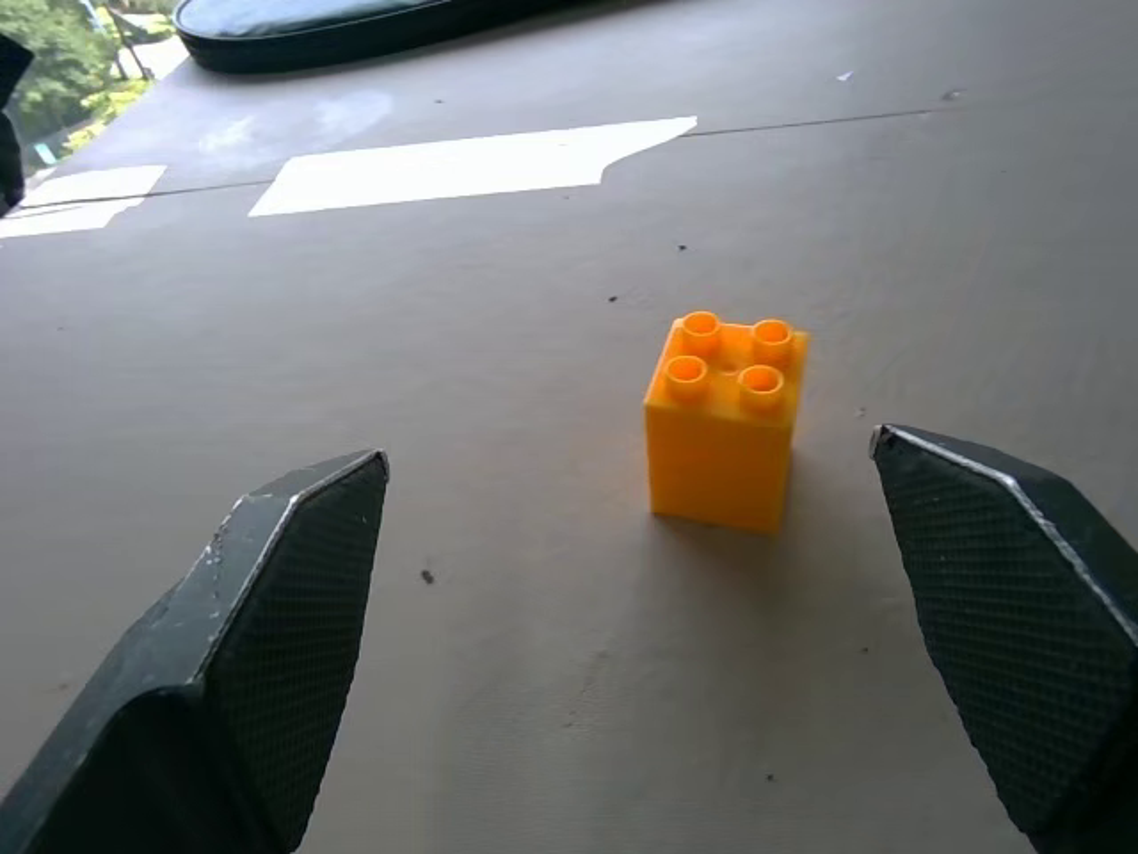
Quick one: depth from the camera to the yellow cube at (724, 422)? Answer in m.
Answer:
0.136 metres
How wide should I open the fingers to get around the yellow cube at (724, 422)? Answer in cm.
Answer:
2.9 centimetres
